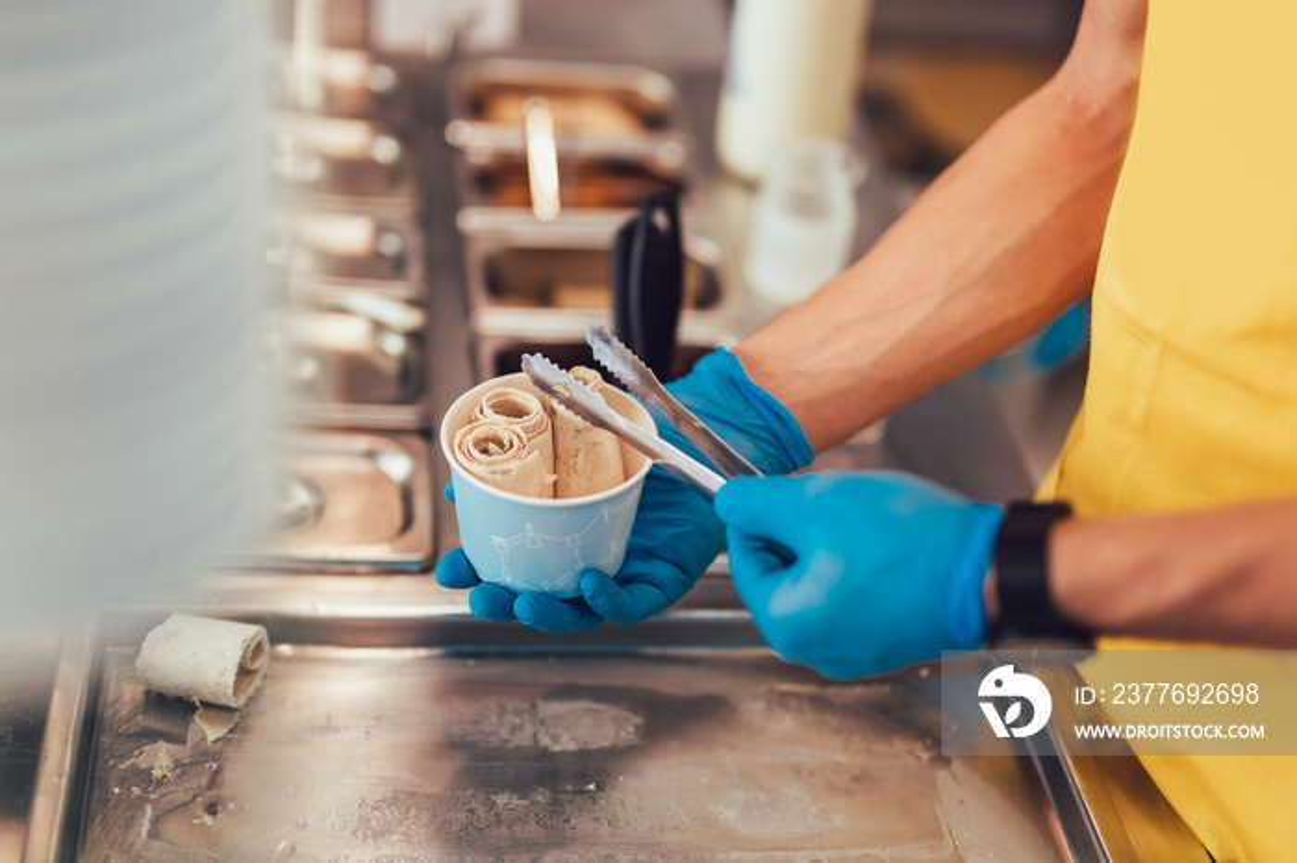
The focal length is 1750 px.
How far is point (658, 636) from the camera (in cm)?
104.1
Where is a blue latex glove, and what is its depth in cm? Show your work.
Pixel: (660, 512)
Opposite edges: (534, 626), (779, 404)
Span in the image = √((779 − 534)² + (626 − 404)²) = 331 px
Physical span ≈ 17.6 cm
Distance = focal length × physical span ÷ span in the image = 1750 × 17.6 ÷ 331 = 93.1 cm
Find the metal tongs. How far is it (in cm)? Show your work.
Pixel: (632, 430)
Opposite edges: (525, 354), (760, 475)
Span in the image = √((760 − 525)² + (475 − 354)²) = 264 px
Physical span ≈ 12.3 cm
Distance = focal length × physical span ÷ span in the image = 1750 × 12.3 ÷ 264 = 81.5 cm
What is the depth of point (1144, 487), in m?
0.919
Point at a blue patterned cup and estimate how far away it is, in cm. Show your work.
Pixel: (541, 523)
Opposite edges: (453, 486), (629, 536)
Span in the image = √((629 − 453)² + (536 − 486)²) = 183 px
Physical span ≈ 8.7 cm
Distance = focal length × physical span ÷ span in the image = 1750 × 8.7 ÷ 183 = 83.2 cm
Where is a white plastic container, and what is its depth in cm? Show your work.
Pixel: (803, 221)
Opposite edges: (775, 304), (829, 139)
Span in the image = √((829 − 775)² + (304 − 139)²) = 174 px
Physical span ≈ 13.1 cm
Distance = focal length × physical span ÷ span in the image = 1750 × 13.1 ÷ 174 = 131.8 cm
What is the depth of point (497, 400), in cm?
84.8
